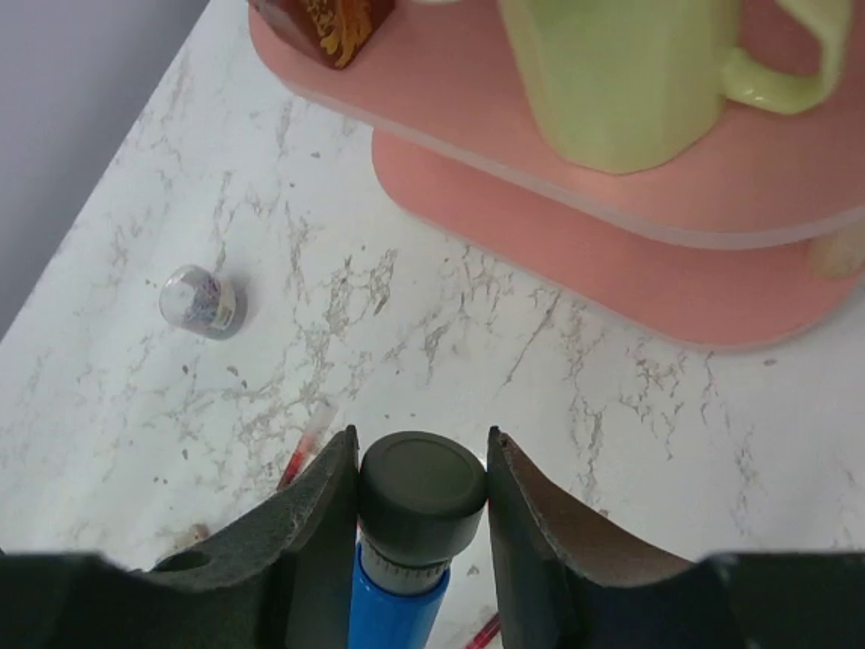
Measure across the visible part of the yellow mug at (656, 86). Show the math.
Physical span: about 10.8 cm
Opposite edges: (525, 86), (835, 86)
Span in pixels = 835 - 525 = 310 px
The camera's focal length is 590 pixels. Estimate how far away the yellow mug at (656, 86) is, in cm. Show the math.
Distance = focal length * physical span / span in pixels = 590 * 10.8 / 310 = 20.6 cm
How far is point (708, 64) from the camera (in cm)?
20.7
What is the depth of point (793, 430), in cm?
37.3
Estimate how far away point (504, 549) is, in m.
0.114
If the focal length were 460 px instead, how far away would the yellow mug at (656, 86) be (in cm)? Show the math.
Distance = focal length * physical span / span in pixels = 460 * 10.8 / 310 = 16.0 cm
